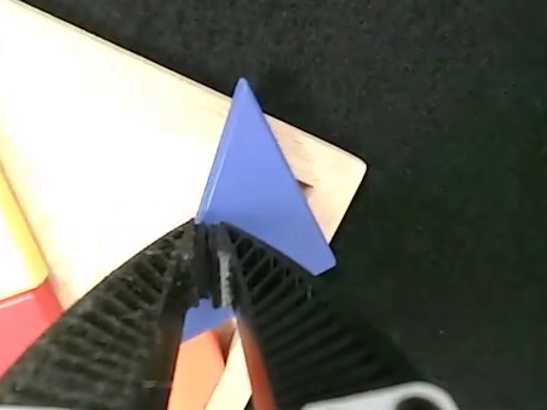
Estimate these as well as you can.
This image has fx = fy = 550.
**Question:** For this image, determine the depth of the dark blue triangle @ column 262, row 191. Give it in inches. Just the number.
**Answer:** 5.1

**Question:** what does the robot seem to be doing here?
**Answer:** it seems to be picking up or placing a flat piece on a wooden board.

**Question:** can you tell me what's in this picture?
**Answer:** a black ribbed gripper is at a blue piece over a pale wooden board, with yellow, red and orange pieces nearby on a dark surface.

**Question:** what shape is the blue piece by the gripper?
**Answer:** a triangle

